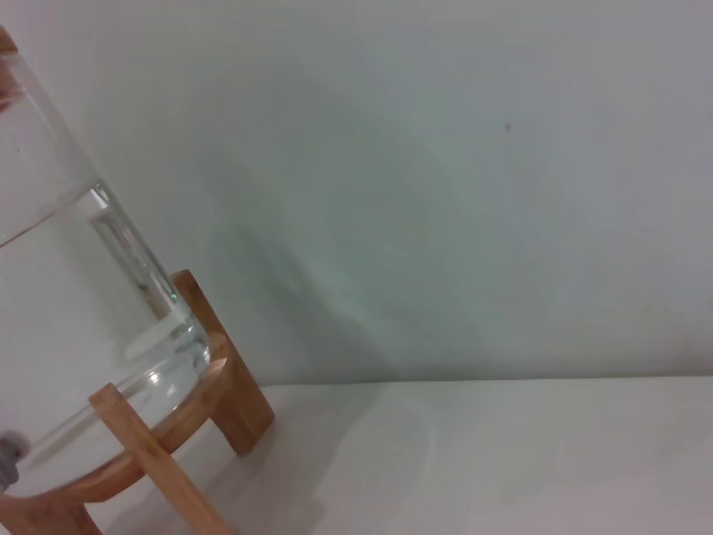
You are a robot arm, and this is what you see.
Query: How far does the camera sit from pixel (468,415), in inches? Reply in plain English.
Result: Estimated at 17.4 inches.
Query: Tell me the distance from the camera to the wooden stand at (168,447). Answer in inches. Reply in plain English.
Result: 14.2 inches, roughly.
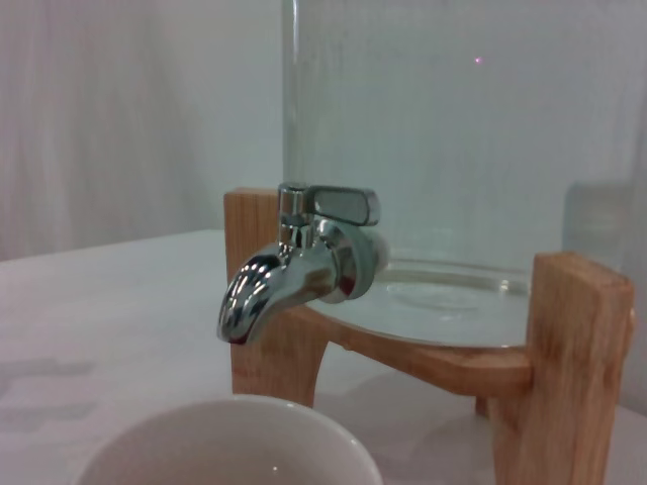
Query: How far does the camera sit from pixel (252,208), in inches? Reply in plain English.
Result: Estimated at 12.3 inches.
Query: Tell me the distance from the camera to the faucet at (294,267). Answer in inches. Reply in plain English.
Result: 9.0 inches, roughly.
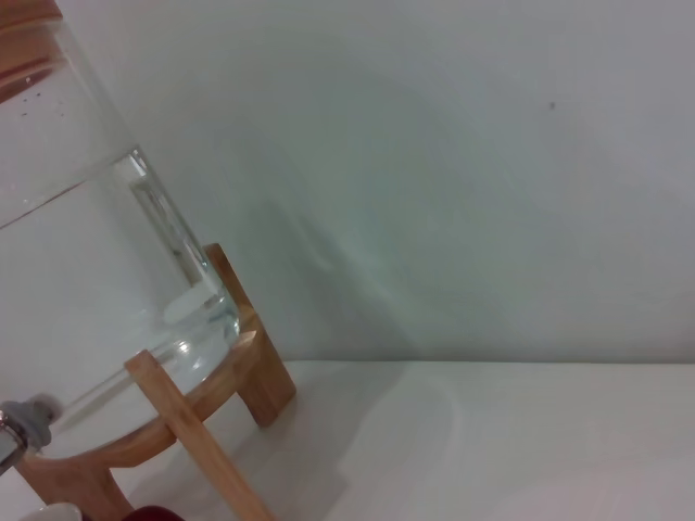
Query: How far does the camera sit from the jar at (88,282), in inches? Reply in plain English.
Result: Estimated at 13.7 inches.
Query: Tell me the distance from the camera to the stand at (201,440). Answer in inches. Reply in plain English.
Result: 13.6 inches, roughly.
